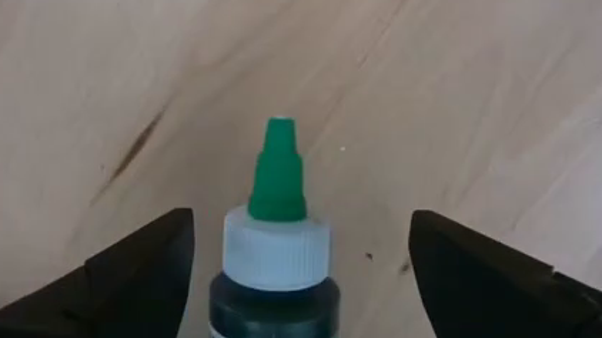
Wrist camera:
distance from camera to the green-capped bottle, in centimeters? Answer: 10.1 cm
